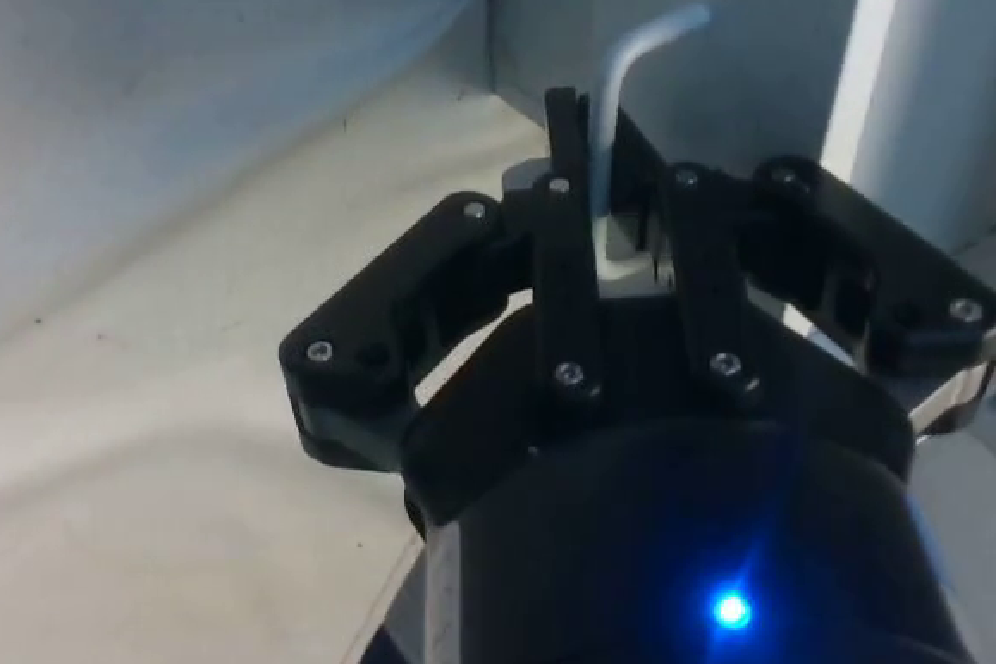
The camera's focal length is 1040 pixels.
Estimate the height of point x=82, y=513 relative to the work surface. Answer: Its height is 0.0 cm.
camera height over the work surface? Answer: It's 42.7 cm up.
